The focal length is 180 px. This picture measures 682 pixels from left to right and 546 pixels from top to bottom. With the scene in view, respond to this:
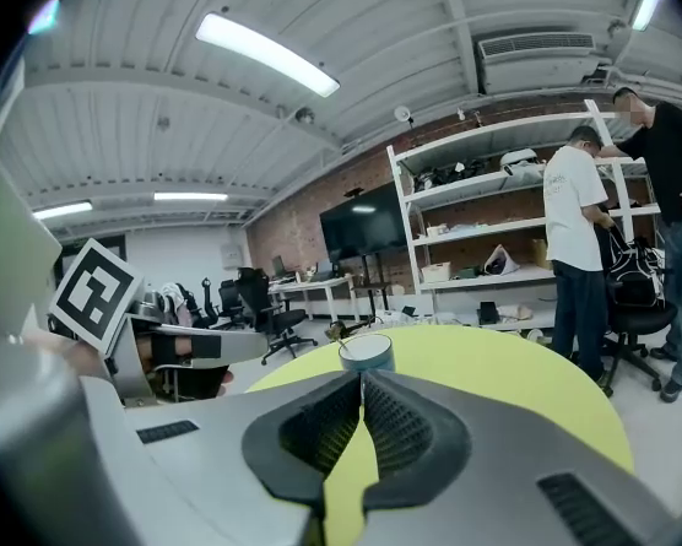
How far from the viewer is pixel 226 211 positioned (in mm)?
4397

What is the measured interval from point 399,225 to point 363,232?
49.7 centimetres

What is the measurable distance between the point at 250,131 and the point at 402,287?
318.3cm

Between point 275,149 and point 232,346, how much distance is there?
3523 millimetres

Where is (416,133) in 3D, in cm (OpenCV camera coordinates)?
(102.0, -199.7, 214.3)

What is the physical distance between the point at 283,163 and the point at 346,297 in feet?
9.24

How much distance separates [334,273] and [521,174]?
2701 millimetres

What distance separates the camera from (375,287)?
229.3 centimetres

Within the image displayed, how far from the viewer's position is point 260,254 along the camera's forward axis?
5.01m

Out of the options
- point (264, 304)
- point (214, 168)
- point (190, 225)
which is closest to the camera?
point (264, 304)

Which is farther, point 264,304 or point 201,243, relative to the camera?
point 201,243

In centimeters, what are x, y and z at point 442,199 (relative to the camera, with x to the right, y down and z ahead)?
(111.2, -83.4, 181.5)

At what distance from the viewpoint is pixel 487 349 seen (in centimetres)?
31.1

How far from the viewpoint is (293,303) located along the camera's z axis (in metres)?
4.23

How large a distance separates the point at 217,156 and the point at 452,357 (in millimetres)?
3777

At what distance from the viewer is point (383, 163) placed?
2.53 meters

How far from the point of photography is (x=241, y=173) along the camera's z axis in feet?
10.56

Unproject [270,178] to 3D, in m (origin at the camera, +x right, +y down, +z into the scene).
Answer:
(-1.548, -2.032, 3.706)

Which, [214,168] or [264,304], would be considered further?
[214,168]

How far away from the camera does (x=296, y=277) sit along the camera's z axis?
146.89 inches

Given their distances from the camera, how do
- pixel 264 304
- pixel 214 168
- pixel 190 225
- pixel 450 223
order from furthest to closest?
1. pixel 190 225
2. pixel 214 168
3. pixel 264 304
4. pixel 450 223

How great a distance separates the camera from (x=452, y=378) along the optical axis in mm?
269
